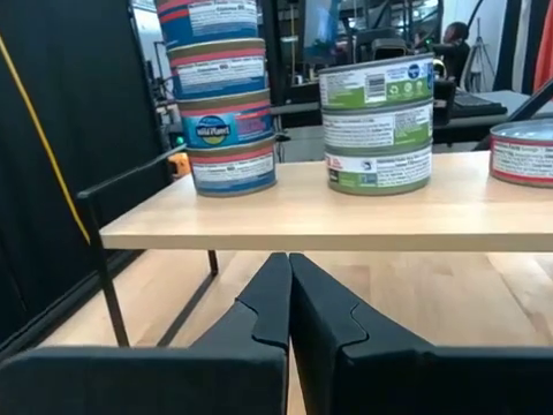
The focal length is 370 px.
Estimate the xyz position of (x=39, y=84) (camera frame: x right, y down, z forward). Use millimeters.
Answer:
(-1008, -523, 1519)

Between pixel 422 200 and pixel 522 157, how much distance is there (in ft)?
0.250

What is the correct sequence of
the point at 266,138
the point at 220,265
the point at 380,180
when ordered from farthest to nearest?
the point at 220,265 → the point at 266,138 → the point at 380,180

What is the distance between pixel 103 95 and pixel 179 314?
1589mm

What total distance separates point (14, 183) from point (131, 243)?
1.637 meters

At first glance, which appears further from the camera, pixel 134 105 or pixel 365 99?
pixel 134 105

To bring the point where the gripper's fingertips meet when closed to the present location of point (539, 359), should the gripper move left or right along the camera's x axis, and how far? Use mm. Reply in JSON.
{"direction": "right", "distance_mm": 22}

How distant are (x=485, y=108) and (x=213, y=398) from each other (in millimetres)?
1219

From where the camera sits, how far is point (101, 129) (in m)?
1.727

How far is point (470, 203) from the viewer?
26.9cm

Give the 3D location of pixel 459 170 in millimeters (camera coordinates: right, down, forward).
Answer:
(164, -34, 347)

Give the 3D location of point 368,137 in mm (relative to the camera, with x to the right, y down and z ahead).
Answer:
(68, -52, 286)

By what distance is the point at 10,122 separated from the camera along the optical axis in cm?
149.1

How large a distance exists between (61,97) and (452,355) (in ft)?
6.216

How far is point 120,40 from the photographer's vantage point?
1.696m

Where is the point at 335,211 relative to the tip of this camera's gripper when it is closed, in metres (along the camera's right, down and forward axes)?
(0.041, -0.017, 0.170)

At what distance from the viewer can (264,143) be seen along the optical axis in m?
0.342

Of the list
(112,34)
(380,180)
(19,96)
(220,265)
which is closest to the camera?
(380,180)

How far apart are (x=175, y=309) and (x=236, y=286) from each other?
8.1 cm

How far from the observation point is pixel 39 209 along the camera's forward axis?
1624 millimetres

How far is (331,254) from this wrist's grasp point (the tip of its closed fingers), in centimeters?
42.6

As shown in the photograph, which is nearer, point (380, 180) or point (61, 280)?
point (380, 180)

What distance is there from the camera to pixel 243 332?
63mm

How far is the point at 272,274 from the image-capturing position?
0.091 metres

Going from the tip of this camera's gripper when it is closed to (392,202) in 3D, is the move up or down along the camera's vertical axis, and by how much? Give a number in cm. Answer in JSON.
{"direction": "up", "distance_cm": 2.4}

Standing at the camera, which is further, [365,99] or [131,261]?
[131,261]

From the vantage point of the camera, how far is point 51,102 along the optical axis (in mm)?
1562
